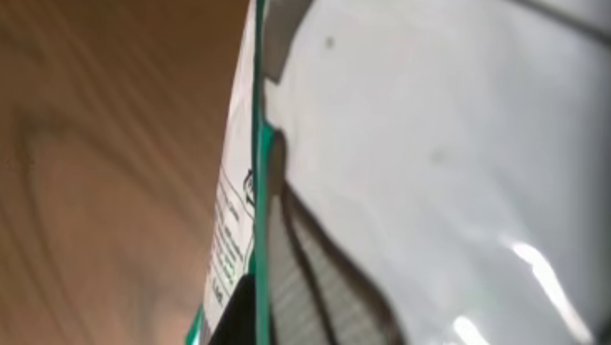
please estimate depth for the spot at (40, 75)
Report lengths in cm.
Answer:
26.7 centimetres
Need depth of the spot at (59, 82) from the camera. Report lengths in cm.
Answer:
26.0 centimetres
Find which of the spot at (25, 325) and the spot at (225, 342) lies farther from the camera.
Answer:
the spot at (25, 325)
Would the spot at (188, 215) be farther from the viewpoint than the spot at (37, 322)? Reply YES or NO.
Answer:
NO
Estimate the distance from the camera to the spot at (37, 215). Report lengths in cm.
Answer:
26.4 centimetres
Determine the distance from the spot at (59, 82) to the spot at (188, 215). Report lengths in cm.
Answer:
10.4 centimetres
